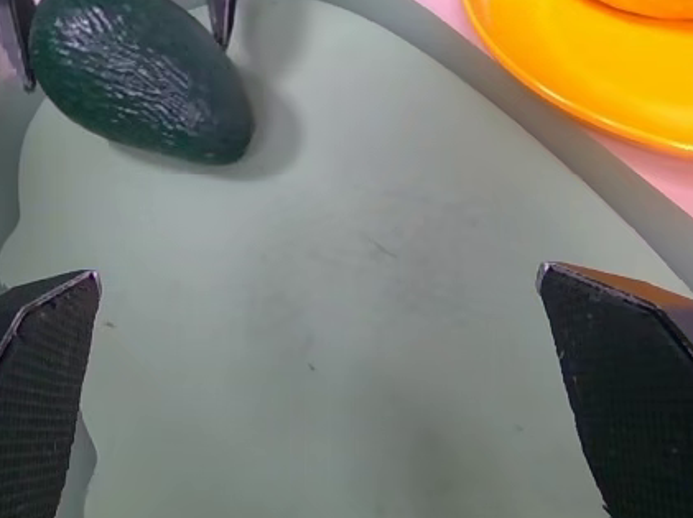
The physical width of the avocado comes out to 5 cm.
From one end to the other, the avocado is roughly 8 cm.
